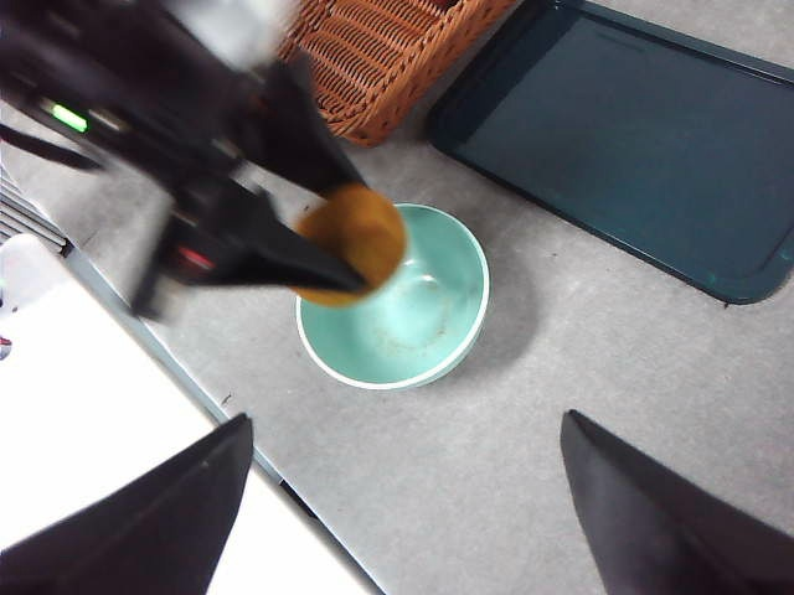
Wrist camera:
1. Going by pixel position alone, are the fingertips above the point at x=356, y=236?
No.
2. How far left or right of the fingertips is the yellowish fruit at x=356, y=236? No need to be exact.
Just about 2 centimetres left.
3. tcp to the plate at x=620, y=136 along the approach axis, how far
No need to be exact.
30 centimetres forward.
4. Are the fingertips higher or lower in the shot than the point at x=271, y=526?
In the shot, the fingertips appear higher than the point at x=271, y=526.
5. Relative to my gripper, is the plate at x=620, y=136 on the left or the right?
Right for the plate at x=620, y=136.
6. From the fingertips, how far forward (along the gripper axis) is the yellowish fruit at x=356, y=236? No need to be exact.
14 centimetres forward.
